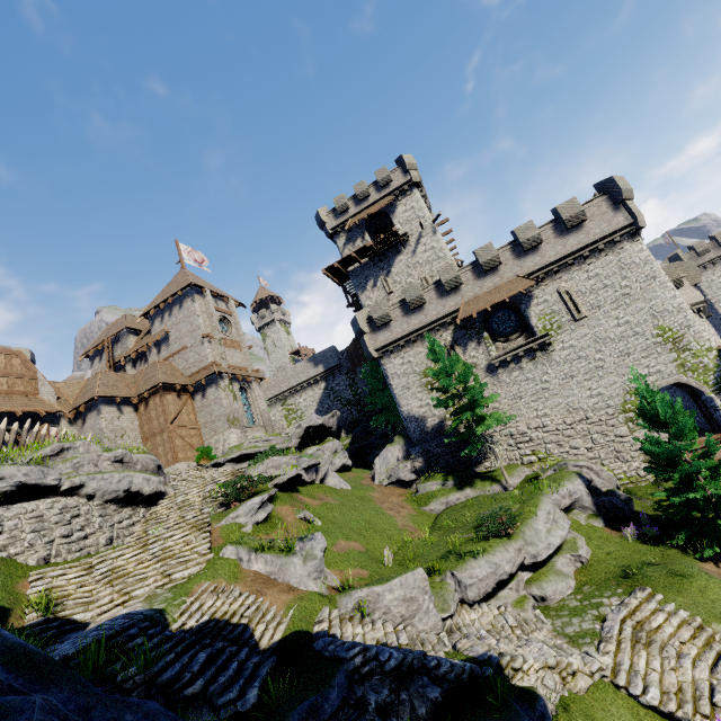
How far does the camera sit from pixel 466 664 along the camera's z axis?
876cm

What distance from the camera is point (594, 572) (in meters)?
14.4

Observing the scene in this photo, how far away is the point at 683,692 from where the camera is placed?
30.7 ft

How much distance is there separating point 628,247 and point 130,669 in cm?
3108

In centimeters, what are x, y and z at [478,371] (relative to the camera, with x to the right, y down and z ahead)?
(860, 78, 2633)

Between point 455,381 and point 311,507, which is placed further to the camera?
point 455,381

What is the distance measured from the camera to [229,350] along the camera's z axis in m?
34.2

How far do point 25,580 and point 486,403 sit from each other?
21.7m

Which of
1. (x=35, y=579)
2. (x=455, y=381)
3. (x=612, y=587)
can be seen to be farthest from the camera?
(x=455, y=381)

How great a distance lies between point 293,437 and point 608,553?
23059 mm

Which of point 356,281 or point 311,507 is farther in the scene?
point 356,281

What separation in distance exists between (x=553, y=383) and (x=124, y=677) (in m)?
25.2

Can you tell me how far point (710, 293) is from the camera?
4778 cm

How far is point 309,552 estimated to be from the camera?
12.9 metres

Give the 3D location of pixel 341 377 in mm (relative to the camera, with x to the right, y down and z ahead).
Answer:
(-2312, 2172, 44844)

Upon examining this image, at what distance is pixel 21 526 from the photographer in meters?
13.3

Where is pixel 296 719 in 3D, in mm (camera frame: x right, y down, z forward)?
(-1132, 6384, 6414)

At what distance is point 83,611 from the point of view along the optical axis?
431 inches

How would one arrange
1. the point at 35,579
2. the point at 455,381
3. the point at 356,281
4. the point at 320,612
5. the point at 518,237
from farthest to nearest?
the point at 356,281, the point at 518,237, the point at 455,381, the point at 35,579, the point at 320,612

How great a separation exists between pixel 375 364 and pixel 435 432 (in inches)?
477

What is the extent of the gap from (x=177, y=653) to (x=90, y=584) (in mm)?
6459

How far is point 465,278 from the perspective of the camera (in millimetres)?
27219

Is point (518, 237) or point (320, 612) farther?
point (518, 237)
